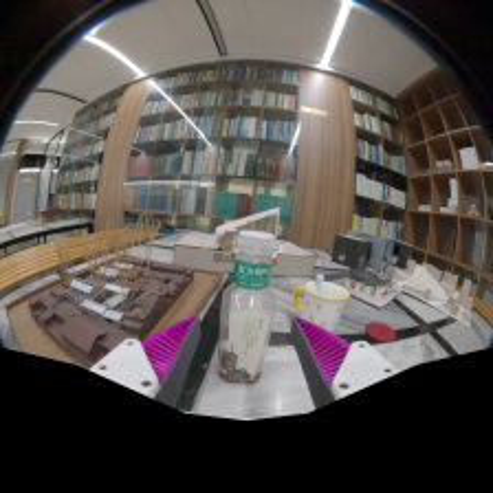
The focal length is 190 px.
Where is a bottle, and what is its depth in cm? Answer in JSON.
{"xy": [247, 311], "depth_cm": 19.5}
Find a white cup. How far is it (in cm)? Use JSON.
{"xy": [324, 311], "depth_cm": 33.3}
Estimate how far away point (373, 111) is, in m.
1.782
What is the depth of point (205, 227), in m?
2.359
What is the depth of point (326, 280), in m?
0.696
